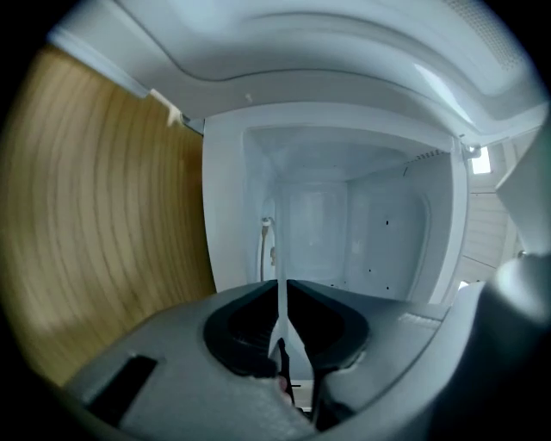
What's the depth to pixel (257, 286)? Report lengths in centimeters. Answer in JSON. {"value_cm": 9.3}
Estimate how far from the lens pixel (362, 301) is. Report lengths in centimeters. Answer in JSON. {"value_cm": 6.2}
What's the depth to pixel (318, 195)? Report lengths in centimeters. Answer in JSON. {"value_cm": 32.6}
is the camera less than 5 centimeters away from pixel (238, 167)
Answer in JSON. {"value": false}
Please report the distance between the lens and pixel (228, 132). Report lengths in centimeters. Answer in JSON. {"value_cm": 7.2}
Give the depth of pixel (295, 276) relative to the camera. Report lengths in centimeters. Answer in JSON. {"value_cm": 35.1}
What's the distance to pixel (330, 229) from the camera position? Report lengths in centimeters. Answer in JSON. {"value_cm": 33.4}
